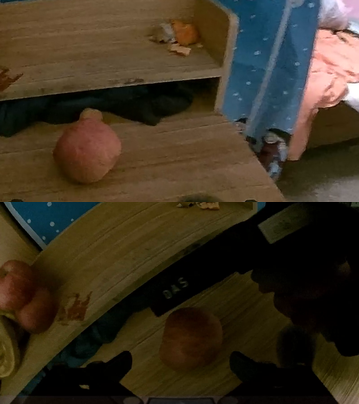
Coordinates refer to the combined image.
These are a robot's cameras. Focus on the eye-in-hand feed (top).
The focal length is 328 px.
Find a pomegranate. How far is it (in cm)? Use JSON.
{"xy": [88, 148], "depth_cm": 30.1}
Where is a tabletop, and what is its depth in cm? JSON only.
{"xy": [129, 171], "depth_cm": 35.3}
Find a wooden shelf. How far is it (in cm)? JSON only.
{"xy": [85, 51], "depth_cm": 42.7}
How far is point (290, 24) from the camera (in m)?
0.442
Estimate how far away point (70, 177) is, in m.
0.324
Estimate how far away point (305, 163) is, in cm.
134.9
